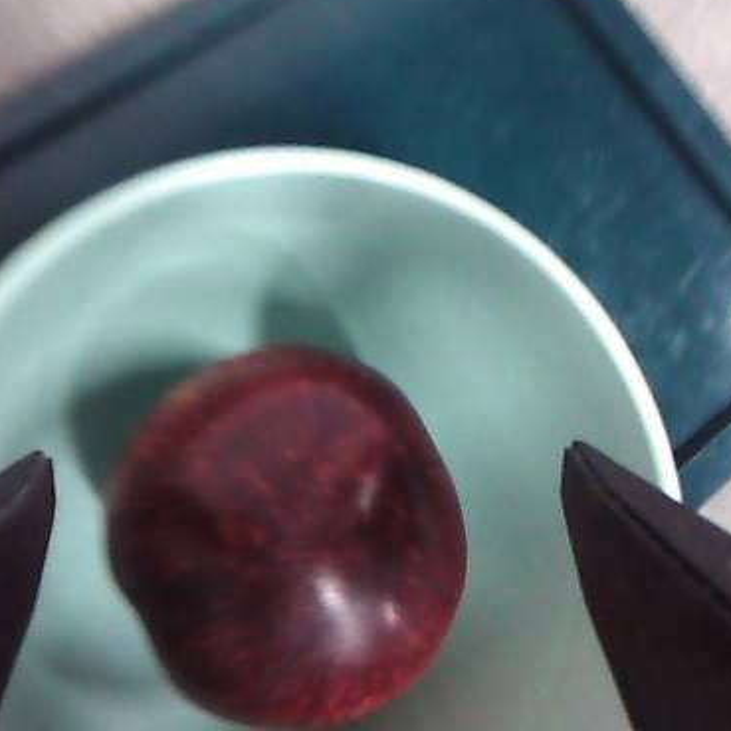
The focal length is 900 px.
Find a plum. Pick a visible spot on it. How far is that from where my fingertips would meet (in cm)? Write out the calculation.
Where the fingertips would meet: at (319, 472), depth ≈ 12.3 cm
Plum: at (292, 529), depth ≈ 13.2 cm
Forward = object depth − fingertip depth = 13.2 − 12.3 = 0.9 cm
Right of the fingertips ≈ -0.4 cm
Down from the fingertips ≈ 1.1 cm
Total distance = √(forward² + right² + down²) = √(0.9² + (-0.4)² + 1.1²) = 1.5 cm
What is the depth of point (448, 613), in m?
0.141
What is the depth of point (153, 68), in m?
0.207
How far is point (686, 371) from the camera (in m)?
0.217
